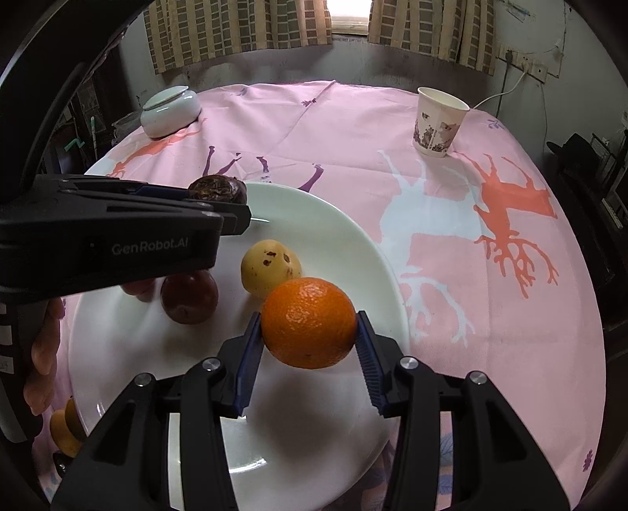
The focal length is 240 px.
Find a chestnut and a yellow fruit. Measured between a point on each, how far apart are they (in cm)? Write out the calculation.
Chestnut: at (217, 189), depth ≈ 13.9 cm
Yellow fruit: at (270, 267), depth ≈ 13.9 cm
Difference across the image ≈ 5.9 cm
Depth difference = 13.9 - 13.9 = 0.0 cm
Total distance = √(difference across the image² + depth difference²) = √(5.9² + 0.0²) = 5.9 cm
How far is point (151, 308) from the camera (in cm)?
16.2
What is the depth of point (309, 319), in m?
0.098
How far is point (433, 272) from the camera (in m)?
0.172
